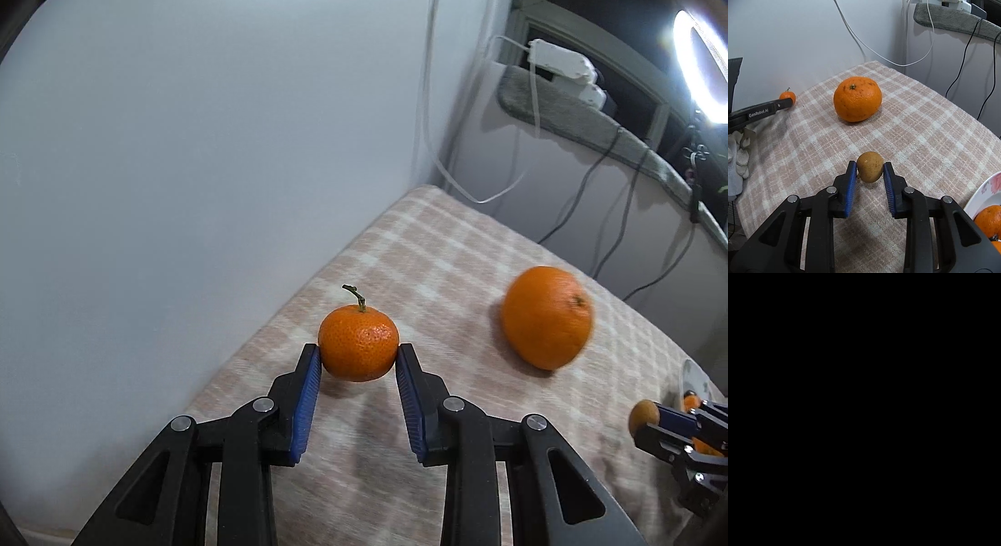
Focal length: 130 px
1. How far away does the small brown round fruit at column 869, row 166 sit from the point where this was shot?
Approximately 111 millimeters
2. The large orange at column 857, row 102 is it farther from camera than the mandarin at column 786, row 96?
No
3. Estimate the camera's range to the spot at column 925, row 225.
Approximately 47 millimeters
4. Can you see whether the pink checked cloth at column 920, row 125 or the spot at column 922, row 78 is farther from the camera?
The spot at column 922, row 78
